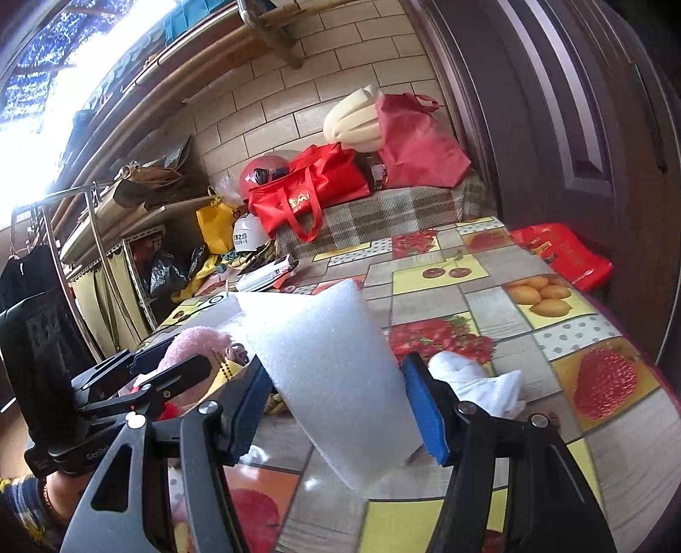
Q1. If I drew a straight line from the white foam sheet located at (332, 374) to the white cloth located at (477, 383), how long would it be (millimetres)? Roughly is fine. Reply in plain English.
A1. The white foam sheet located at (332, 374) and the white cloth located at (477, 383) are 119 millimetres apart.

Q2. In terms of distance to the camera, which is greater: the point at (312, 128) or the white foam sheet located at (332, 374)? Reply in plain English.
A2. Looking at the point at (312, 128) and the white foam sheet located at (332, 374), the one further back is the point at (312, 128).

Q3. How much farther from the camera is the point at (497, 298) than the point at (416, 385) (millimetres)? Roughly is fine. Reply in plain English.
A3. Along the optical axis, the point at (497, 298) lies beyond the point at (416, 385) by 201 millimetres.

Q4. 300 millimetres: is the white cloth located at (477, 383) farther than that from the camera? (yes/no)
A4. No.

